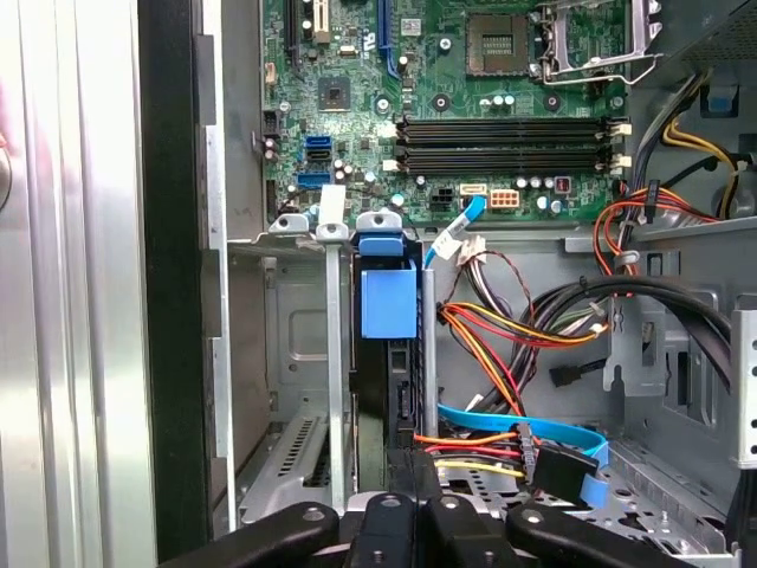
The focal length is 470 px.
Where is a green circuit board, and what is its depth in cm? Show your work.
Position in the image: (345, 65)
Edges: (269, 112), (623, 112)
Size in pixels = 623 - 269 = 354 px
True size ~ 24.1 cm
Distance = focal length * true size / size in pixels = 470 * 24.1 / 354 = 32.0 cm
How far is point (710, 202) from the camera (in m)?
0.329
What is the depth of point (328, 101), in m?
0.317
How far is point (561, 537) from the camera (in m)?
0.097
